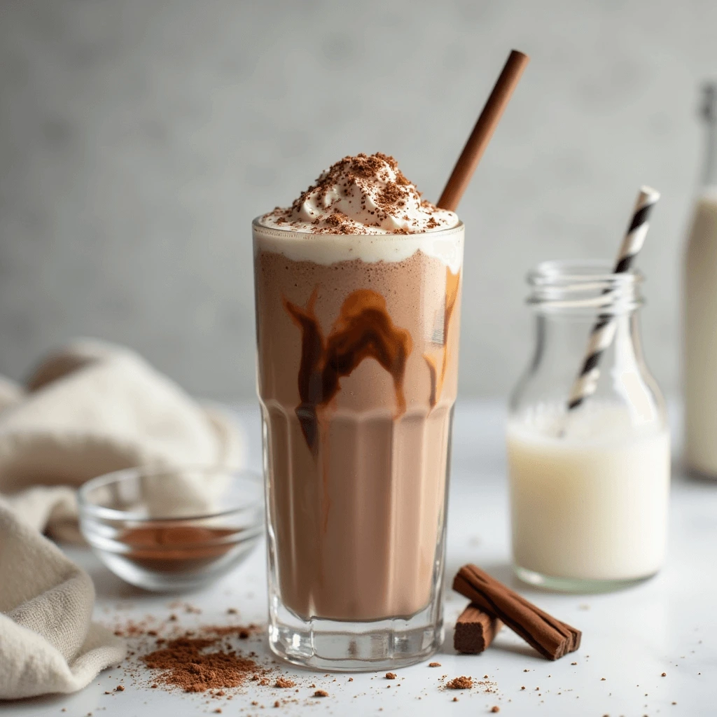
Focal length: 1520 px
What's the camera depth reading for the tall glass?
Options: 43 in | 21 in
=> 21 in
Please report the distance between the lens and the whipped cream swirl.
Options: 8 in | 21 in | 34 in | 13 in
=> 21 in
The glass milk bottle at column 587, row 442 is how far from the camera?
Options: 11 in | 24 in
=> 24 in
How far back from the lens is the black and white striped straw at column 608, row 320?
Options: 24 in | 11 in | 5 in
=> 24 in
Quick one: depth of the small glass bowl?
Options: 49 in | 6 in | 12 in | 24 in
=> 24 in
